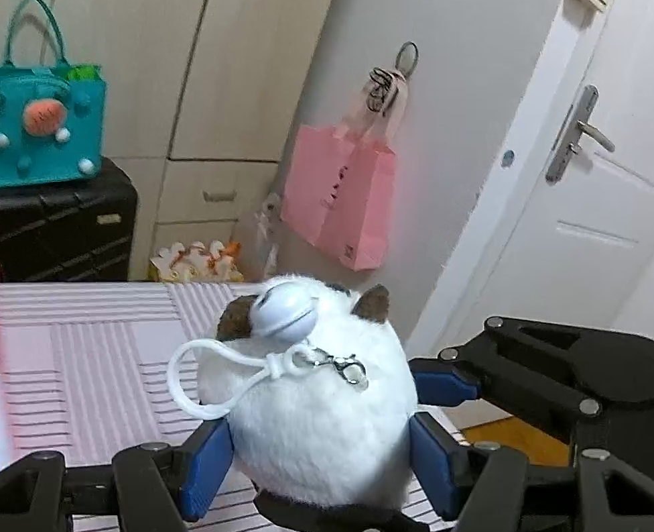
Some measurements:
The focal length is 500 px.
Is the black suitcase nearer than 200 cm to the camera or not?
yes

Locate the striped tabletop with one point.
(x=96, y=374)

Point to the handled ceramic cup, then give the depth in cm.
I don't see a handled ceramic cup.

